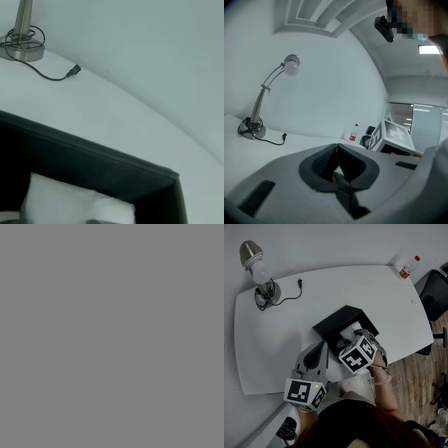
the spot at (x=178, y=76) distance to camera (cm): 44.2
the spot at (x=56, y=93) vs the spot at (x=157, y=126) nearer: spot at (x=56, y=93)
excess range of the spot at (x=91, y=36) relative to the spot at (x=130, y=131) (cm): 13.4
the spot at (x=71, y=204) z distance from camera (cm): 10.4
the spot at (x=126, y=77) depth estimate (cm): 49.1
